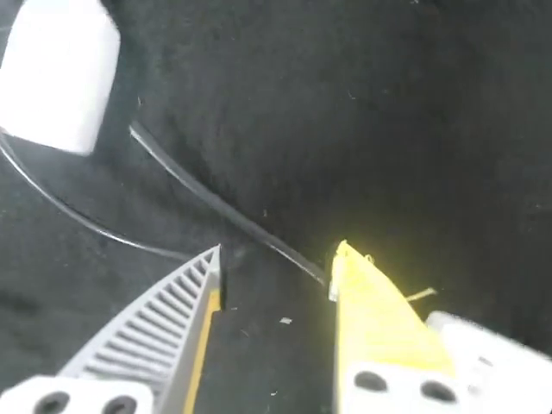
Q: Could you estimate how far the point at (58,21) is from the camera (inches)?
A: 5.3
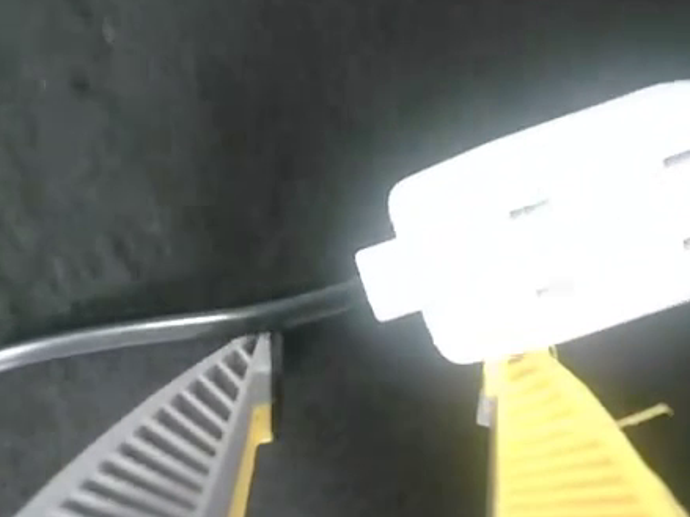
Q: Could you estimate how far the point at (571,5) is from the camera (inches)?
A: 4.4
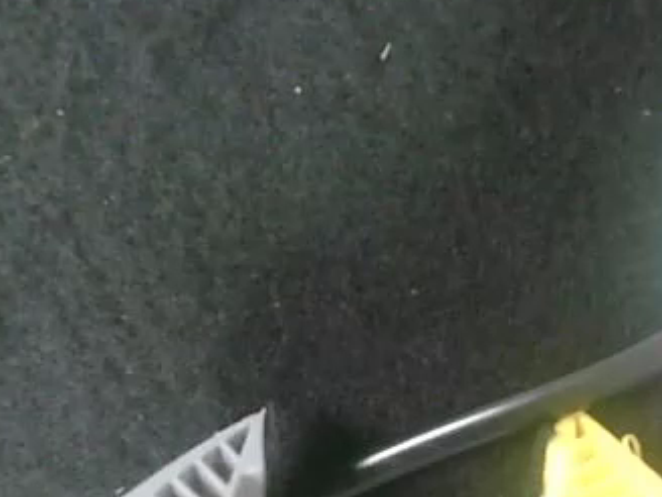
Q: Could you estimate how far the point at (1,261) is from the camera (inches)?
A: 5.1
